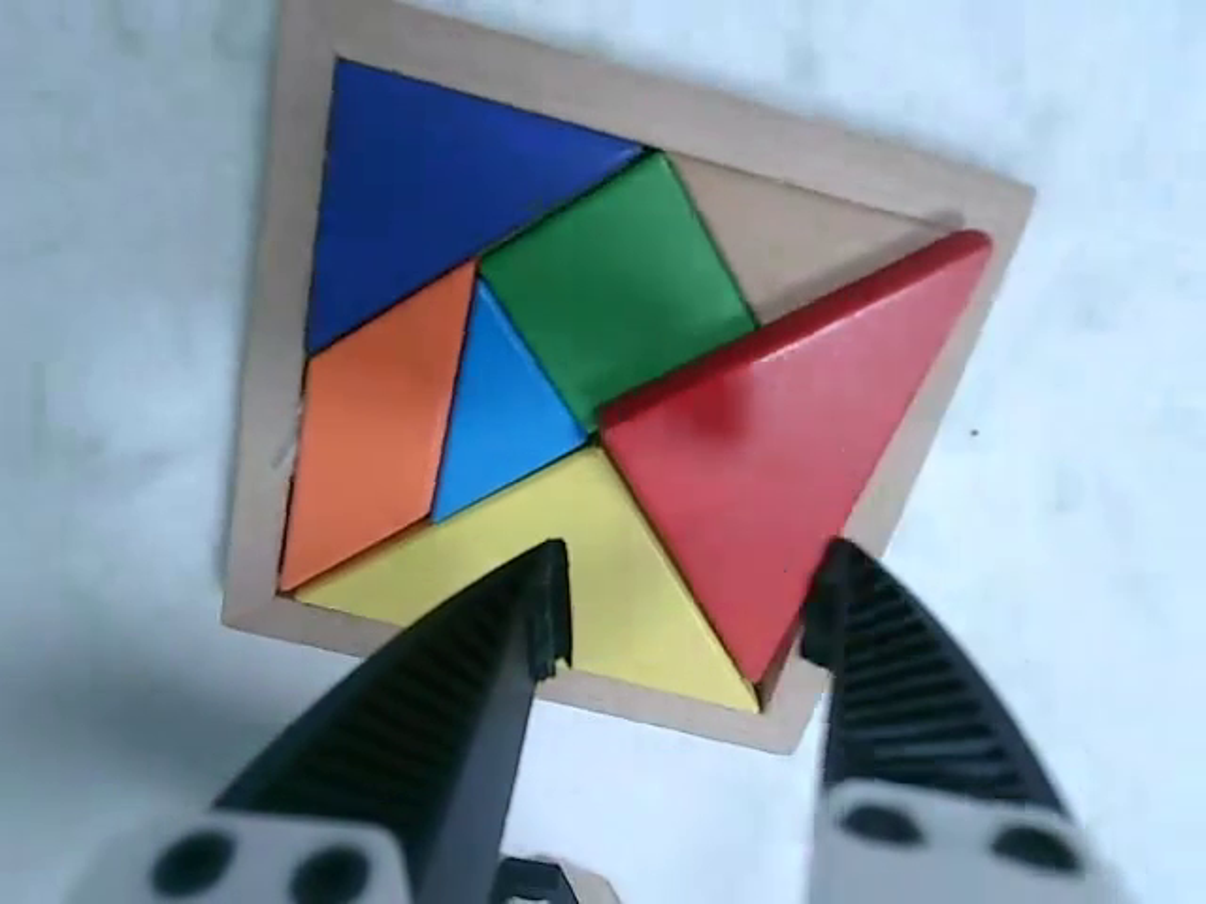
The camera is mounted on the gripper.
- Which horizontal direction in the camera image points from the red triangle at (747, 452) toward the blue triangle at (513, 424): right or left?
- Left
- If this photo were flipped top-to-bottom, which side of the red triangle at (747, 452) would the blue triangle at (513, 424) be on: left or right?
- Left
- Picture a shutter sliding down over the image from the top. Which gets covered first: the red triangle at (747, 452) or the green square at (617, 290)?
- The green square
